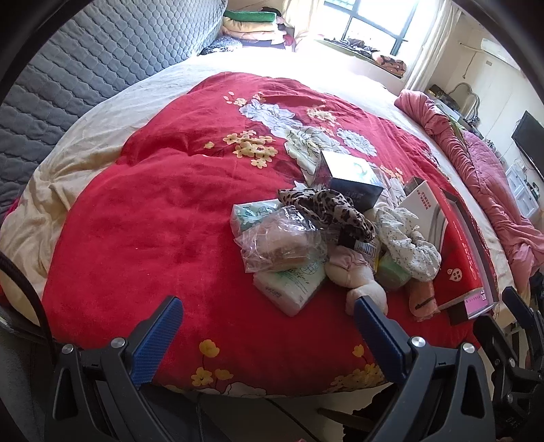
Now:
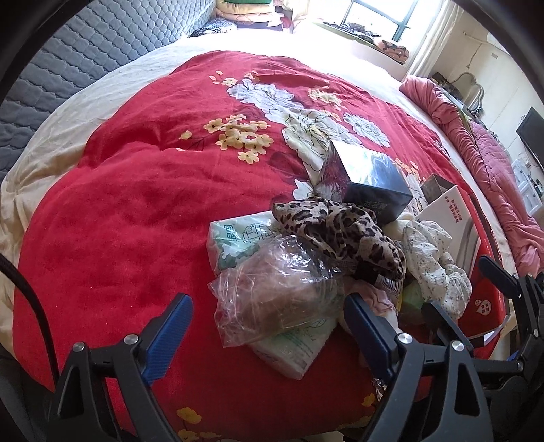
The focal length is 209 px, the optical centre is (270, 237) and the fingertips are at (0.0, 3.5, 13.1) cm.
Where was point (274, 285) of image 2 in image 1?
[281, 230]
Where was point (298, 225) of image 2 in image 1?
[294, 200]
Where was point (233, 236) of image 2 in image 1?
[250, 214]
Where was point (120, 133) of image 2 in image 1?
[154, 140]
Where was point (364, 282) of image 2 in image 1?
[345, 247]
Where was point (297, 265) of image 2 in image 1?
[295, 221]
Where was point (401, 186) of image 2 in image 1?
[376, 182]
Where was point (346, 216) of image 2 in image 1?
[327, 196]
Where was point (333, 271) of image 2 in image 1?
[318, 228]
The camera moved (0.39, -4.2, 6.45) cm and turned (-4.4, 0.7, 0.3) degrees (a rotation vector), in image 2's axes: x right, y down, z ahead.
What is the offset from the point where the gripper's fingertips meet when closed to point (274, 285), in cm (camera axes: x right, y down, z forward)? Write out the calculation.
In image 1: (281, 230)
Lens distortion: small
Without the rotation = (281, 230) rotated by (4.4, -0.7, -0.3) degrees = (278, 214)
Disparity in y = 214 - 285 = -71 px
Pixels from centre = 214 - 237 = -23 px
Depth = (focal length * move down - pixels from centre * move ahead) / disparity = (209 * (-4.2) - (-23) * 6.45) / (-71) = (-877.8 - (-148.35)) / (-71) = -729.45 / (-71) = 10.3 cm
Right of the camera = (x - centre x) * depth / focal length = (274 - 270) * 10.3 / 209 = 0.2 cm
Down from the camera = (y - centre y) * depth / focal length = (285 - 237) * 10.3 / 209 = 2.4 cm
From the fingertips = (right, down, depth) - fingertips = (0.2, 2.4, 10.3) - (0.0, 3.5, 13.1) = (0.2, -1.1, -2.8) cm
Between the fingers? maybe
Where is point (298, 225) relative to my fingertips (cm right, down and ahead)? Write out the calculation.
In image 1: (294, 200)
Lens distortion: small
Without the rotation = (294, 200) rotated by (4.4, -0.7, -0.3) degrees = (292, 183)
Disparity in y = 183 - 225 = -42 px
Pixels from centre = 183 - 237 = -54 px
Depth = (focal length * move down - pixels from centre * move ahead) / disparity = (209 * (-4.2) - (-54) * 6.45) / (-42) = (-877.8 - (-348.3)) / (-42) = -529.5 / (-42) = 12.6 cm
Right of the camera = (x - centre x) * depth / focal length = (298 - 270) * 12.6 / 209 = 1.7 cm
Down from the camera = (y - centre y) * depth / focal length = (225 - 237) * 12.6 / 209 = -0.7 cm
From the fingertips = (right, down, depth) - fingertips = (1.7, -0.7, 12.6) - (0.0, 3.5, 13.1) = (1.7, -4.2, -0.5) cm
Between the fingers? no
